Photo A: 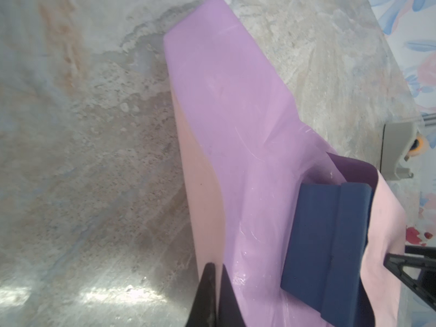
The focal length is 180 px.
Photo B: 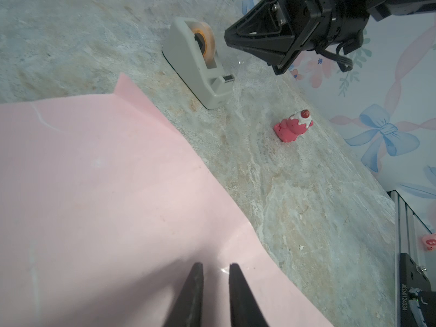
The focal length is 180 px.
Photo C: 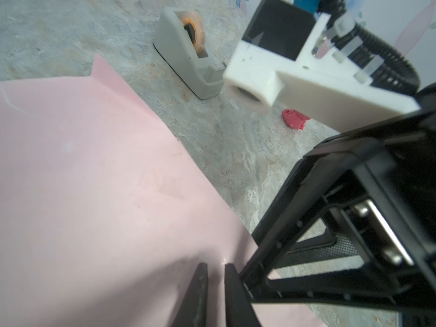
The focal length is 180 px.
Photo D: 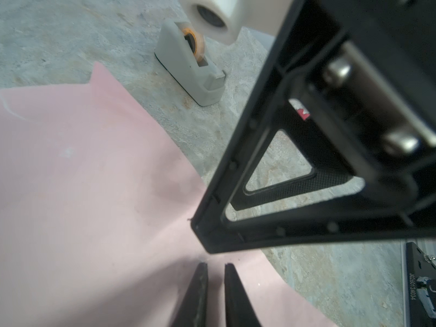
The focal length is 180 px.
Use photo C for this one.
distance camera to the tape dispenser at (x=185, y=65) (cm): 25.7
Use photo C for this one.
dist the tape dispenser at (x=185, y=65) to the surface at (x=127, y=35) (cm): 9.3
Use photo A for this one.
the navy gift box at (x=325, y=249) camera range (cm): 18.7
